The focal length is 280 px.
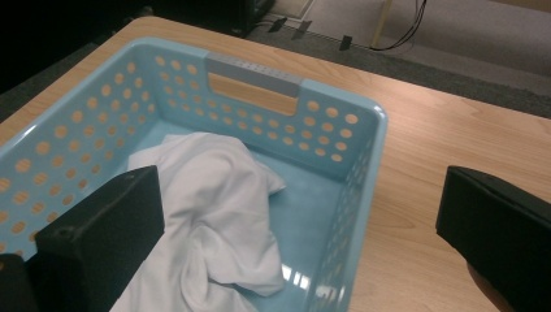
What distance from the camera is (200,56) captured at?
8.78 inches

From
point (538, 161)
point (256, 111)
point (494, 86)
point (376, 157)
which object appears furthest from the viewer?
point (494, 86)

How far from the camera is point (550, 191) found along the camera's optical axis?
0.260m

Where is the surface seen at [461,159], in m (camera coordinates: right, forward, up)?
(0.185, 0.278, -0.004)

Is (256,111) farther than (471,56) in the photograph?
No

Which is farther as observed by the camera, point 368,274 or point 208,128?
point 208,128

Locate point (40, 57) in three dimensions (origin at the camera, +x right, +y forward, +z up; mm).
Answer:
(-875, 1048, 366)

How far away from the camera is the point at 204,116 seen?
27.0cm

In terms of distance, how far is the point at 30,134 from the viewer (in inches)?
6.83

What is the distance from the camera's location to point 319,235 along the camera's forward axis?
22.5 centimetres

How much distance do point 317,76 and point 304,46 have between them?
1209 mm

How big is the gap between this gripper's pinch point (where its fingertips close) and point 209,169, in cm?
9.9

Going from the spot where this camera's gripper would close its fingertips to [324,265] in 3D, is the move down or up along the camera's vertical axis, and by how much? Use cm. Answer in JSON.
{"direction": "down", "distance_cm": 6.9}

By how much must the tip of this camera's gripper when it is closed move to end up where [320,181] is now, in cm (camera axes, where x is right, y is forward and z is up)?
(3.2, 14.2, -1.6)

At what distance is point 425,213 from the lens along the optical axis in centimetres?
24.2

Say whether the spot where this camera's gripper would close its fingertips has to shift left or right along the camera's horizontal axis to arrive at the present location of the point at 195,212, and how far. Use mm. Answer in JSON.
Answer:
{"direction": "left", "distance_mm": 63}

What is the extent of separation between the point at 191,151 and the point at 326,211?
121mm

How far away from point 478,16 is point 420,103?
1894 millimetres

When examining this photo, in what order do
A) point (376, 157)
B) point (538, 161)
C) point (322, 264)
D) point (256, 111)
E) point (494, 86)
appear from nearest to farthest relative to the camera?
point (376, 157)
point (322, 264)
point (256, 111)
point (538, 161)
point (494, 86)

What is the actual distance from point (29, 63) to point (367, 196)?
132.8cm

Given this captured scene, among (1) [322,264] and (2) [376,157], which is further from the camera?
(1) [322,264]

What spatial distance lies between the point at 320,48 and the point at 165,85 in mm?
1327

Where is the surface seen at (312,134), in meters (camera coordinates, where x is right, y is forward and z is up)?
(0.031, 0.236, 0.018)

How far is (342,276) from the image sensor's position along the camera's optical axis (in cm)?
13.3

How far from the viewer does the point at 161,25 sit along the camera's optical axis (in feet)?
1.294

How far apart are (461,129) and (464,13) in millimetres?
1875

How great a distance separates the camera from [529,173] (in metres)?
0.271
